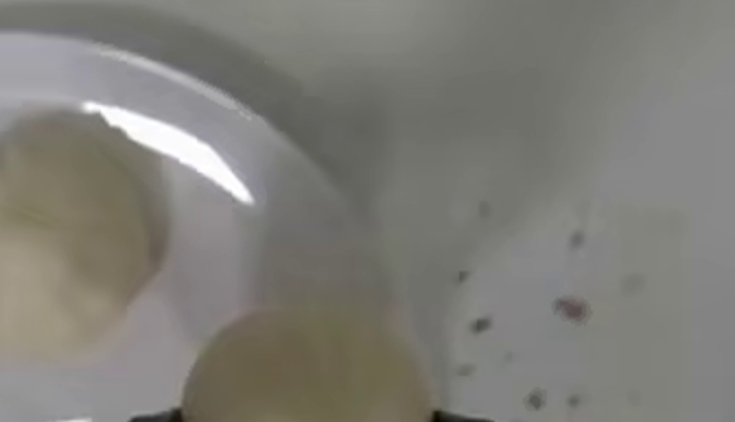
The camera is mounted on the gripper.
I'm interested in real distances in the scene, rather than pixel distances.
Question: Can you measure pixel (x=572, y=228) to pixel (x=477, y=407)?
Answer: 9.5 cm.

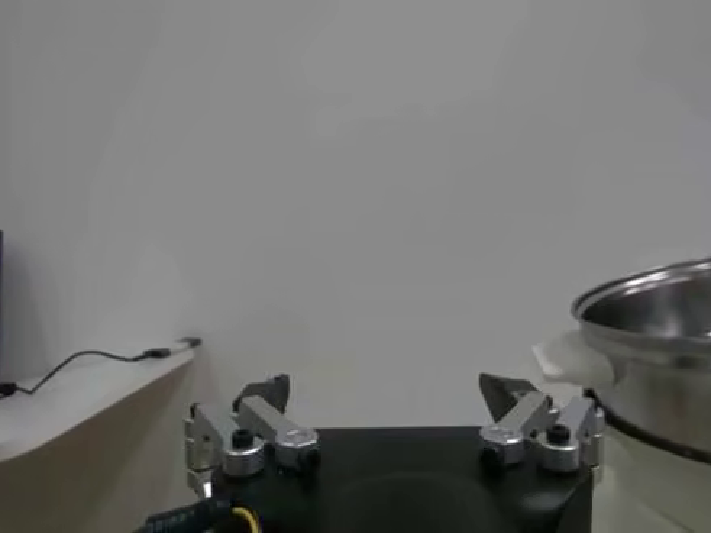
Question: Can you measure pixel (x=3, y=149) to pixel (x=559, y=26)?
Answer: 86.2 cm.

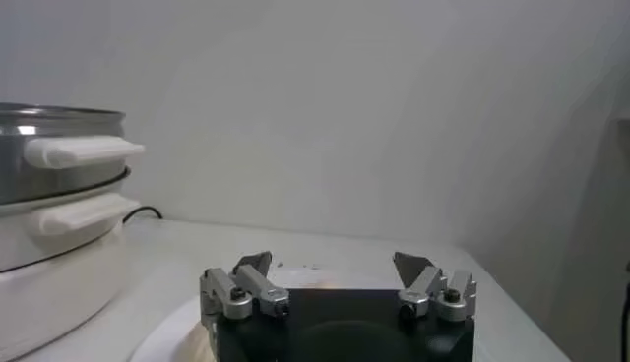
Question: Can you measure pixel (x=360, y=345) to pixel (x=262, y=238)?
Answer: 50.9 cm.

